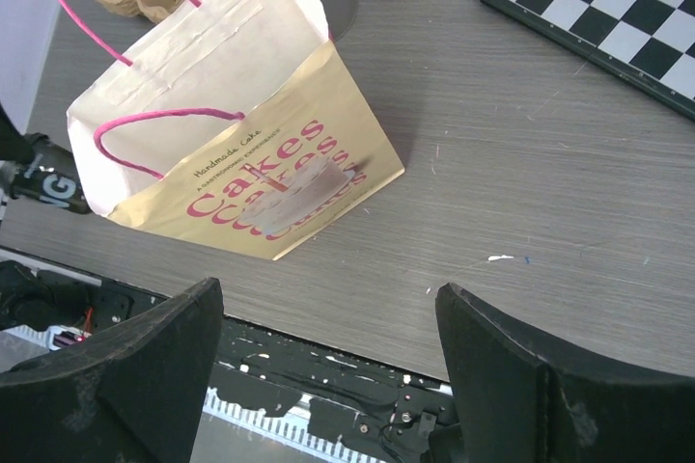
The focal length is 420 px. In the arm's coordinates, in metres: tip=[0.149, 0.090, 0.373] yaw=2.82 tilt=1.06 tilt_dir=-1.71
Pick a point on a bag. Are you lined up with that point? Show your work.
Bag: at (235, 177)
Where the gripper would land if lowered vertically: (427, 296)
Error right in the image ≈ -0.124 m
Error up in the image ≈ 0.091 m
Image right, in the arm's axes = (cos(yaw), sin(yaw)) = (cos(2.82), sin(2.82)) = (-0.949, 0.316)
Image up, in the arm's axes = (-sin(yaw), cos(yaw)) = (-0.316, -0.949)
Move = error right * image right + error up * image up = -0.124 * (-0.949, 0.316) + 0.091 * (-0.316, -0.949) = (0.089, -0.126) m
Target = tip + move = (0.149, 0.090) + (0.089, -0.126) = (0.238, -0.036) m
Length of the move = sqrt(0.089^2 + (-0.126)^2) = 0.154 m
Lined up (within 0.02 m)? 0.154 >= 0.02, so no
